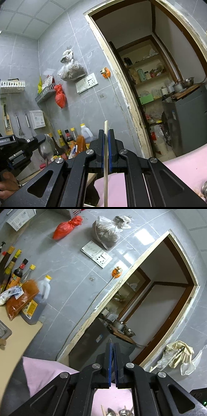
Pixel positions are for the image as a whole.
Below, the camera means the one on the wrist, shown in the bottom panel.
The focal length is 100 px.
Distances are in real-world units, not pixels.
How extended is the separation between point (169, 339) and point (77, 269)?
0.972 m

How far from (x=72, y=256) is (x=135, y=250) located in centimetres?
38.5

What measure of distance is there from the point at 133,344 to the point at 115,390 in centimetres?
89.2

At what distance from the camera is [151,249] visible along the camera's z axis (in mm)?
583

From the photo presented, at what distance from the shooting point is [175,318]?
2.859ft

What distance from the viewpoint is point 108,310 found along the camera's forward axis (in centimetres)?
207.5

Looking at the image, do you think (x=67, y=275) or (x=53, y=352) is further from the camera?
(x=53, y=352)

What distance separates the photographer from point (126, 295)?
6.865 feet

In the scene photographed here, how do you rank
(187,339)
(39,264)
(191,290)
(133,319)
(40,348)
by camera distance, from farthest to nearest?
1. (133,319)
2. (191,290)
3. (187,339)
4. (40,348)
5. (39,264)

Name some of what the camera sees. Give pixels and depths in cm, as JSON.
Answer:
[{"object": "oil jug", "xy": [38, 300], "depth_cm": 41.5}]

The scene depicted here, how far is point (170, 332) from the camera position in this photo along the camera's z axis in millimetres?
836

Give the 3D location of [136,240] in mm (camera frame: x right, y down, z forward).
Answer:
(206, -477, 536)

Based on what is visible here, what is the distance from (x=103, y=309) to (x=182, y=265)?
1.485 metres

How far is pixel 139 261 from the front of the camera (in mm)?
594

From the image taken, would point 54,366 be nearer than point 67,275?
Yes

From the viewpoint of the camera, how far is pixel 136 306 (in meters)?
1.909

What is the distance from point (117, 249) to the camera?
529mm

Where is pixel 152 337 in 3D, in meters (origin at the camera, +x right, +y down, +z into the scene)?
(0.613, 0.315, 1.179)
